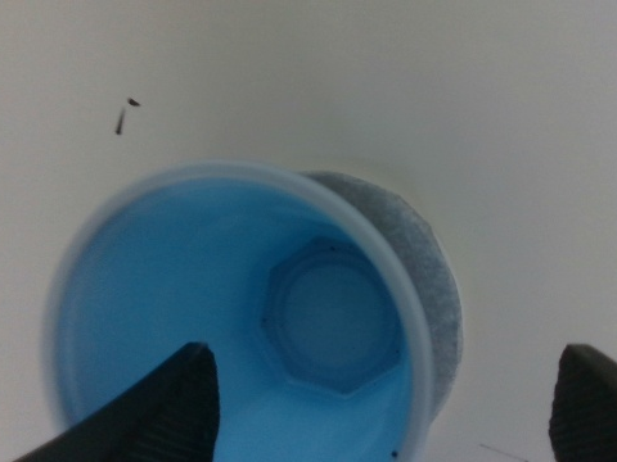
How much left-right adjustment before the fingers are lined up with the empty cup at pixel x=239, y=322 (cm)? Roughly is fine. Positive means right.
-4

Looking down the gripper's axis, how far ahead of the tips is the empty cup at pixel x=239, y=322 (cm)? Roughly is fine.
5

